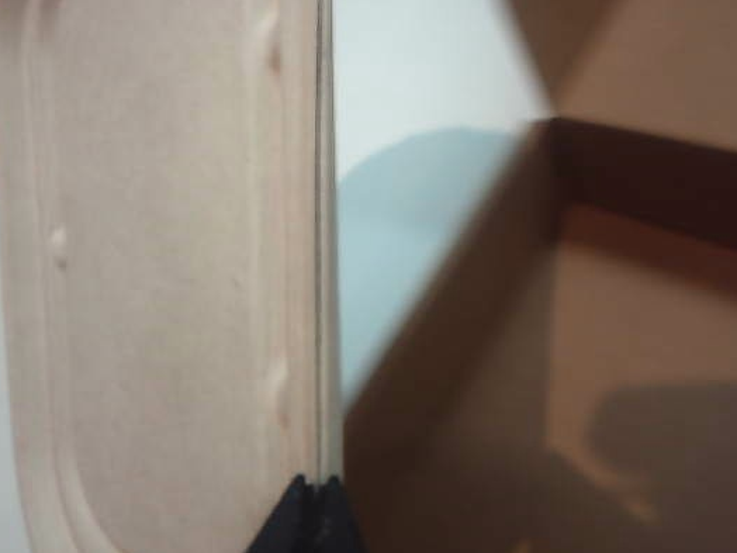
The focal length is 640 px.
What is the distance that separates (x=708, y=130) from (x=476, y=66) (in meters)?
0.174

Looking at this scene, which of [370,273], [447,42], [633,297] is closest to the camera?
[633,297]

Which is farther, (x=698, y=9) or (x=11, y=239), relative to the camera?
(x=698, y=9)

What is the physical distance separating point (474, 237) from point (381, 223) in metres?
0.109

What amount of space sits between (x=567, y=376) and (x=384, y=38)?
9.90 inches

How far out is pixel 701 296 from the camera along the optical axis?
24.1cm

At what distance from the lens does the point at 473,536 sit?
24.9 centimetres

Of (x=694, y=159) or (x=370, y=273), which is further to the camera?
(x=370, y=273)

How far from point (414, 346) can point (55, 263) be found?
123 mm

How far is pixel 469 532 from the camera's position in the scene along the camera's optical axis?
25.1cm

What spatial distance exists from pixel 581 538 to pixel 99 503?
16.2 cm

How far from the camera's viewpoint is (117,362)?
0.158 meters

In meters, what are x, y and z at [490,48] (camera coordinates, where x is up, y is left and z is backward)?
(0.128, -0.068, -0.354)

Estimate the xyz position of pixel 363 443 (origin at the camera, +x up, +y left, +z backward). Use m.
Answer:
(-0.062, 0.002, -0.239)

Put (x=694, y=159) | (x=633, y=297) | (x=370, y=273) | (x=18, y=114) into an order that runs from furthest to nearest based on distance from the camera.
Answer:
1. (x=370, y=273)
2. (x=633, y=297)
3. (x=694, y=159)
4. (x=18, y=114)

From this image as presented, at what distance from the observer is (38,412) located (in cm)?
17.6

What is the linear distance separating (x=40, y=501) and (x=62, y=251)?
65mm

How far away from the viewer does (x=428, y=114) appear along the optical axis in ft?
1.173

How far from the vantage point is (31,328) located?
0.179m

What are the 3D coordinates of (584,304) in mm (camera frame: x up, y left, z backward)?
(-12, -89, -263)

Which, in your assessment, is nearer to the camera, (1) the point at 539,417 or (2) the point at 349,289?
(1) the point at 539,417

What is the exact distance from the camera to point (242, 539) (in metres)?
0.130

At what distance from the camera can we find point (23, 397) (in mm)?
178
